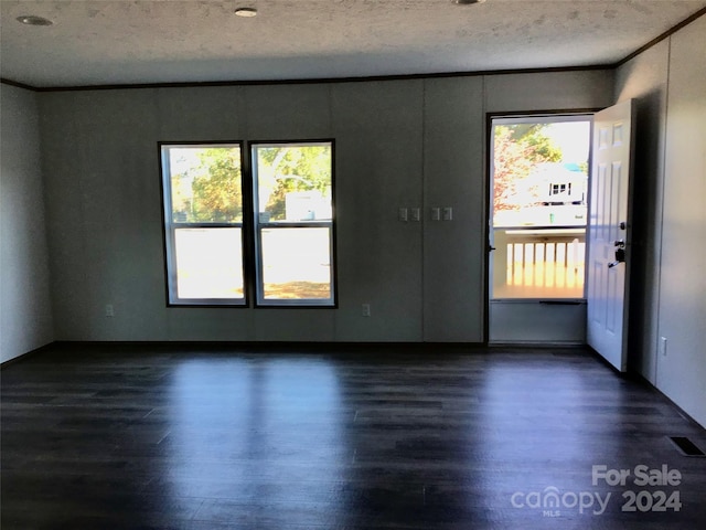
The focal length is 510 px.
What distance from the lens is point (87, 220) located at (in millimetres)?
5172

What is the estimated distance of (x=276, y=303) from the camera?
5.19 metres

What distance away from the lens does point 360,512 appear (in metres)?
2.38

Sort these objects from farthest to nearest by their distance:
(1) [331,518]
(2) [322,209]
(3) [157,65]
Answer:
(2) [322,209]
(3) [157,65]
(1) [331,518]

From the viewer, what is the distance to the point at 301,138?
4922 millimetres

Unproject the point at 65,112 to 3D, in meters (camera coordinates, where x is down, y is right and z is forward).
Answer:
(-1.51, -2.85, 5.06)

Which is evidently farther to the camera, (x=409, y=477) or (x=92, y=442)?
(x=92, y=442)

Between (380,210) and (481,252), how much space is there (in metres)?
1.05

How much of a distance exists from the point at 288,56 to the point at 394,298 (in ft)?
7.84

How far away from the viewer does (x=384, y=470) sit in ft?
8.96

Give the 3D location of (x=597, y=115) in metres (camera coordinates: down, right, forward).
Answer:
(-1.31, 2.14, 4.48)

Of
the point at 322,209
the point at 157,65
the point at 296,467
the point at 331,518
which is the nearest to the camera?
the point at 331,518

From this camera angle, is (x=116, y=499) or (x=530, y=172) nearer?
(x=116, y=499)

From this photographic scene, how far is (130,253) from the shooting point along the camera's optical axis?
17.0 feet

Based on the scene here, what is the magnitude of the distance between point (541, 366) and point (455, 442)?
5.61 ft

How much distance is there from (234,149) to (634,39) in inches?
138

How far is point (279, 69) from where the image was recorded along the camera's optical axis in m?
4.42

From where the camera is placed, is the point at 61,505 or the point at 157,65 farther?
the point at 157,65

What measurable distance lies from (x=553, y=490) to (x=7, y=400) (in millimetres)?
3846

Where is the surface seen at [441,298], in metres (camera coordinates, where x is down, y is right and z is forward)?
(0.33, 0.86, 4.98)

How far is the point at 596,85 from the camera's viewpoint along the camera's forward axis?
460 centimetres

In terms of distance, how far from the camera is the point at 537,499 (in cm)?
244

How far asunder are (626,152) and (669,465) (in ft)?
7.50
